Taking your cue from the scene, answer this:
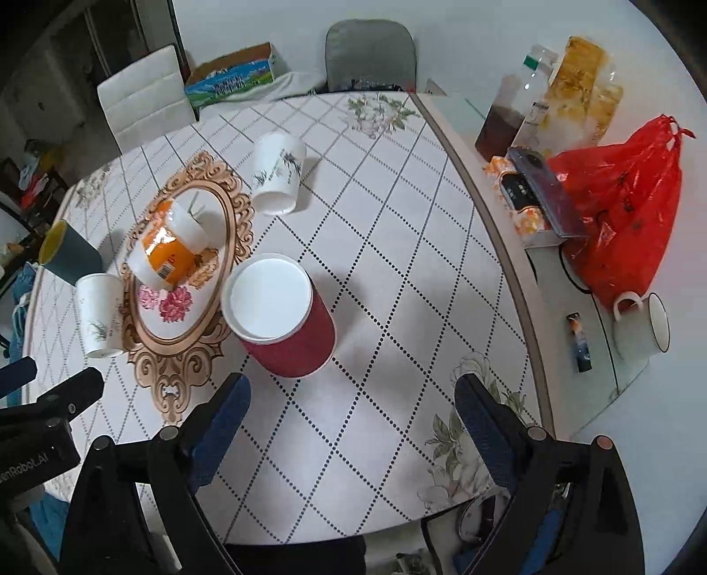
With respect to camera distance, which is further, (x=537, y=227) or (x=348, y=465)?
(x=537, y=227)

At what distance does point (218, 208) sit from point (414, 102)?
46.8 cm

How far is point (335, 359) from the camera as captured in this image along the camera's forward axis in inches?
11.24

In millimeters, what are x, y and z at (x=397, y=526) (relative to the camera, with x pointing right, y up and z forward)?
(50, -244, 216)

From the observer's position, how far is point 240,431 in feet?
0.82

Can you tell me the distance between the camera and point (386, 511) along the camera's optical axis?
224mm

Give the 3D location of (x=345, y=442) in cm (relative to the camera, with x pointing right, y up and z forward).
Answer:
(-0.6, -14.6, 25.3)

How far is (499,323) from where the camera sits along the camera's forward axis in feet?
1.00

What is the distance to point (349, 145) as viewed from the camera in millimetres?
412

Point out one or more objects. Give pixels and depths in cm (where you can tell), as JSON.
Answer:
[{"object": "round table", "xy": [398, 248], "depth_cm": 33.9}, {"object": "bottle", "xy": [508, 123], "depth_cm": 32.0}, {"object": "red ribbed cup", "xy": [288, 327]}, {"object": "white mug", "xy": [645, 327]}, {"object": "red plastic bag", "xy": [619, 212]}]

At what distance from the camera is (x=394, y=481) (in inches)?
9.37

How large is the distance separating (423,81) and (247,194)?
902 millimetres

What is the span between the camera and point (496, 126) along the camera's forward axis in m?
0.34

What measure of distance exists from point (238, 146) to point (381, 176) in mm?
265

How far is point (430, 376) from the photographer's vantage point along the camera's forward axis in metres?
0.28

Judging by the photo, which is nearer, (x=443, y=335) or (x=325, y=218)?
(x=443, y=335)

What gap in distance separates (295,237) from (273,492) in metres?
0.30

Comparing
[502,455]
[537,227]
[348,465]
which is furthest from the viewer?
[537,227]
